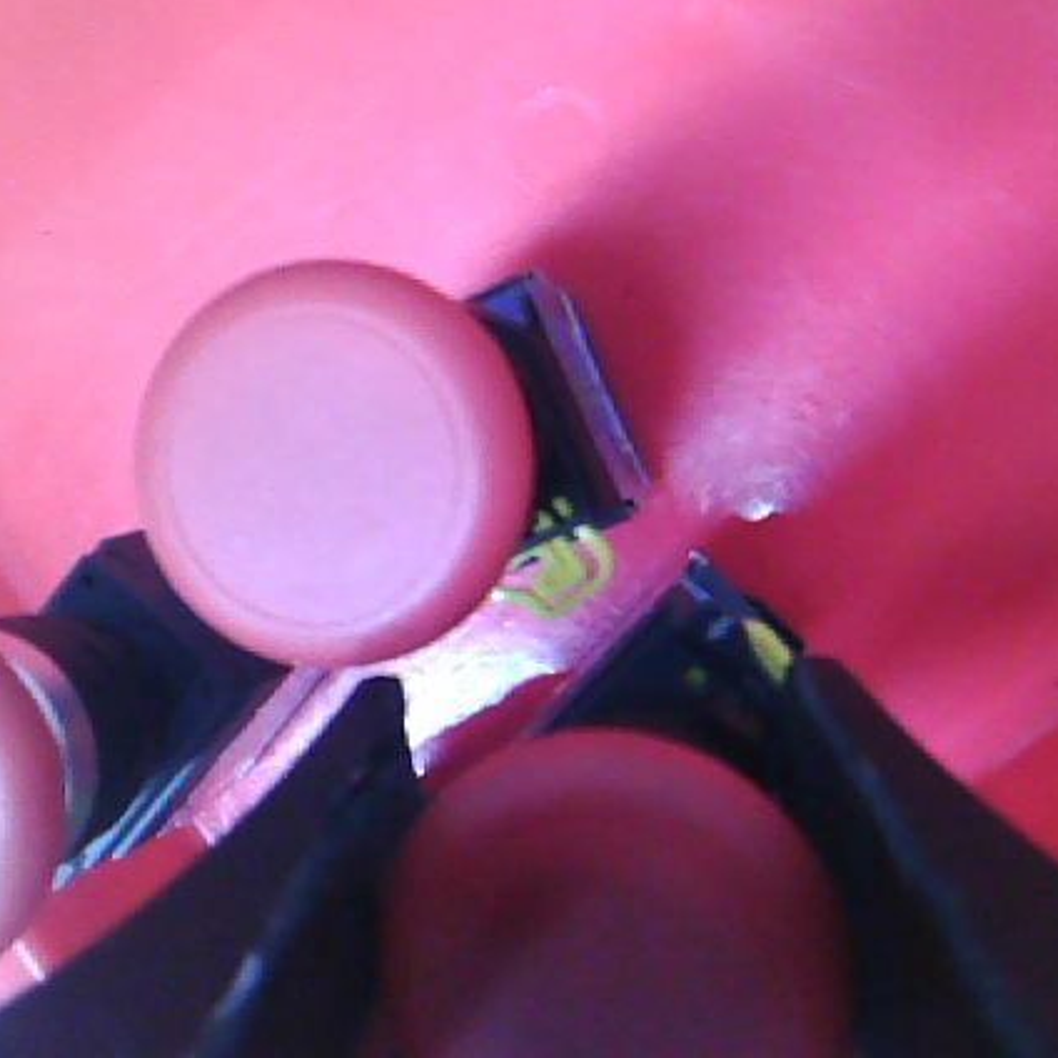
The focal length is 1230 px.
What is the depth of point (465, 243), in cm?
18.4
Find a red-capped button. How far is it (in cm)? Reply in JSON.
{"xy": [335, 427], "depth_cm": 10.9}
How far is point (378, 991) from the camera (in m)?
0.091
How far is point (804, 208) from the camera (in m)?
0.174
